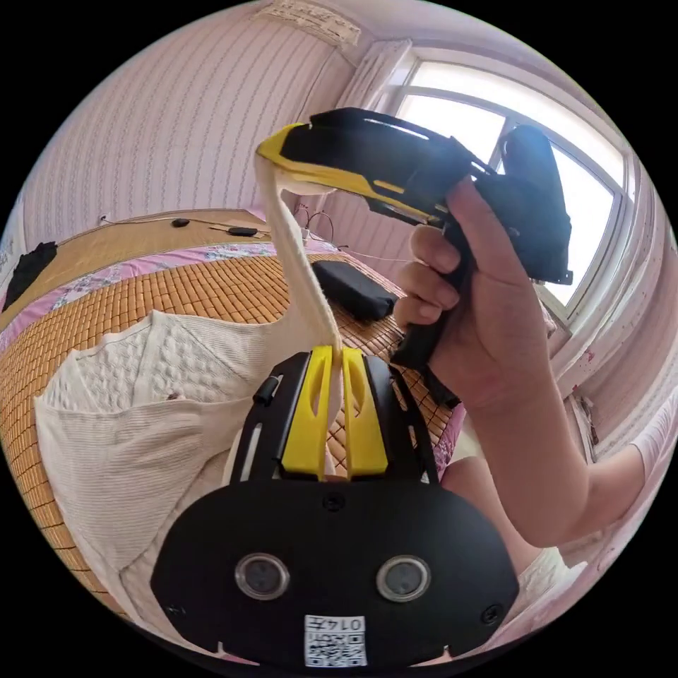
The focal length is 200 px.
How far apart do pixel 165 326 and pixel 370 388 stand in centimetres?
42.6

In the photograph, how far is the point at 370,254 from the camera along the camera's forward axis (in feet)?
4.654

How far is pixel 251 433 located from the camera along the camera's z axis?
0.222ft

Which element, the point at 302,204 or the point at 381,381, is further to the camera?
the point at 302,204

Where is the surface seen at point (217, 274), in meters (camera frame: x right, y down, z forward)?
(-0.370, -0.212, 0.500)

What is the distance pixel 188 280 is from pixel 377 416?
603 mm

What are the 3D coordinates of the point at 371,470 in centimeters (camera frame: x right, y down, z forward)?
(1.0, 4.3, 6.0)

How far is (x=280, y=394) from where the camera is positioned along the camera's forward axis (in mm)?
85

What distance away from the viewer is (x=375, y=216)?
1.298 m

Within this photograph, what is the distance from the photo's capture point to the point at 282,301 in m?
0.508

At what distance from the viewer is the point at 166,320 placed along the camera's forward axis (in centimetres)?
31.0

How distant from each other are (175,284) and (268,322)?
0.303 meters

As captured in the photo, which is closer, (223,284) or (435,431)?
(435,431)

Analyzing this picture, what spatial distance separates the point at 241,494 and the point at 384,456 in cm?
4.9

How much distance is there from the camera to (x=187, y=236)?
0.633m

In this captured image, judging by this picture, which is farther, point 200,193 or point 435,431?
point 200,193

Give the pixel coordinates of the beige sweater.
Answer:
(133, 438)

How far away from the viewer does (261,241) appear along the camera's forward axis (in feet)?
2.613
